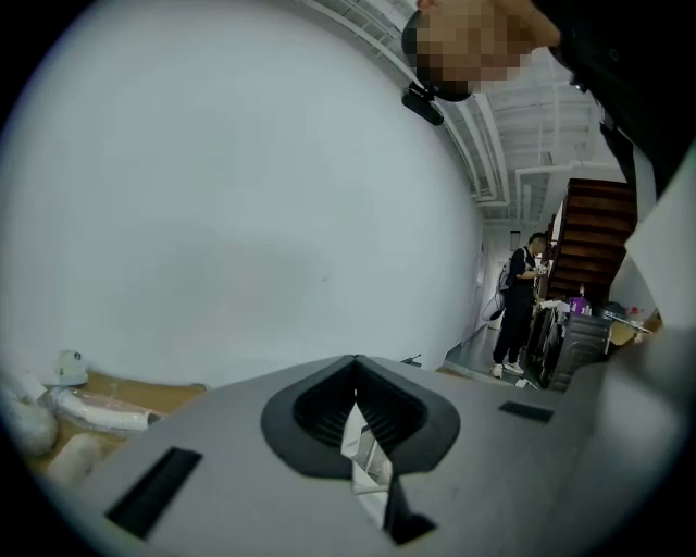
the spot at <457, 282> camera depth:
1.65 metres
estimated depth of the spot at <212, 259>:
0.37 metres
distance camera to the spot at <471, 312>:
2.46 metres
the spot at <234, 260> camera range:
0.41 metres
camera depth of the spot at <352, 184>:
0.64 metres
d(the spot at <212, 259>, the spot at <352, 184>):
0.59 metres
